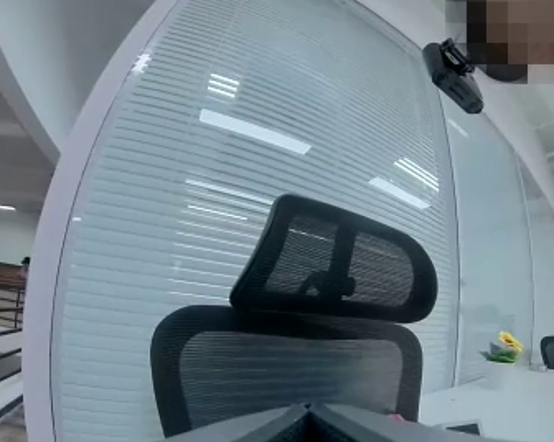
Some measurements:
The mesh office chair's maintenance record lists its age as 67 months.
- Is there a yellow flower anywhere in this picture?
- Yes, there is a yellow flower on the right side.
- distance from the surface at (91, 256) to the chair near (297, 332), in centimeters? Format: JSON
- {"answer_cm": 36.8}
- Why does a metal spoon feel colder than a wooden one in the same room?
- Metal conducts heat away from your hand faster than wood does.
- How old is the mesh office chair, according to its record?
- 67 months
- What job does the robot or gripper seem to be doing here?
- No clear task is visible; the camera is just facing an office chair in front of a glass wall with blinds.
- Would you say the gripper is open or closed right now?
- Can't tell from this view
- If I'm looking through this camera, how far away is the surface at (424, 381), in centimeters? Format: JSON
- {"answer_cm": 54.9}
